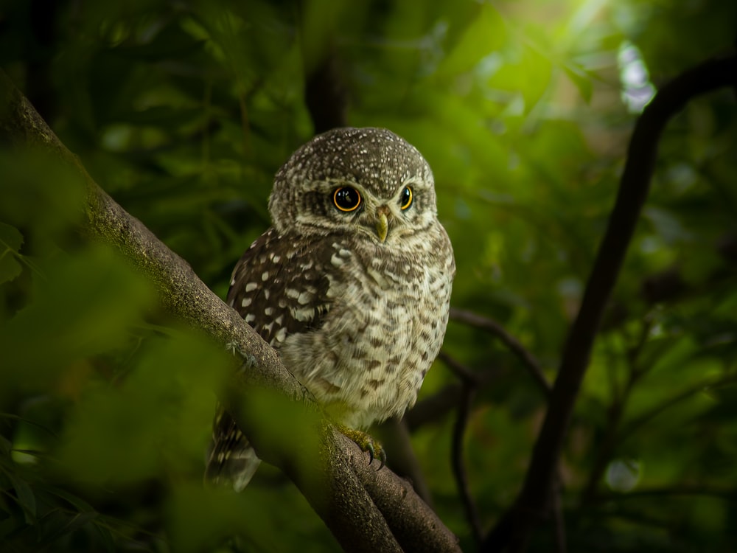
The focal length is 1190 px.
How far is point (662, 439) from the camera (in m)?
0.769
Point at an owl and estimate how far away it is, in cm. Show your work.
Pixel: (344, 282)
Endpoints: (241, 488), (388, 131)
Size in the image = √((388 - 241)² + (488 - 131)²) = 386 px
True size ≈ 19.5 cm
Depth = focal length · true size / size in the image = 1190 · 19.5 / 386 = 60.1 cm
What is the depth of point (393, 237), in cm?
62.3
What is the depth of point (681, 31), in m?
0.741
